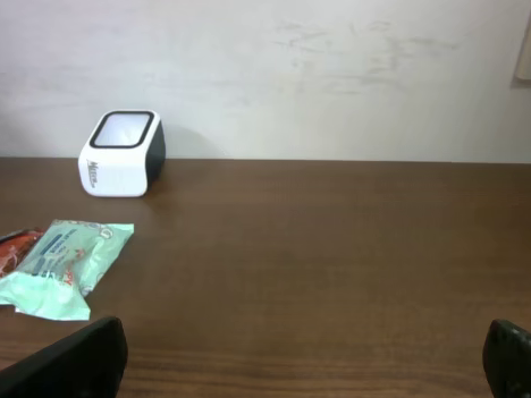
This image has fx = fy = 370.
**Question:** The translucent teal packet: how far in front of the fingers, along the direction the hand points? Reply in plain English.
**Answer:** Along where the gripper points, the separation between its tips and the translucent teal packet is 0.183 meters.

**Question:** What side-to-side motion aligns the claw with the translucent teal packet? Reply in plain English.
**Answer:** The lateral offset of the translucent teal packet from the gripper fingertips is 0.208 meters to the left.

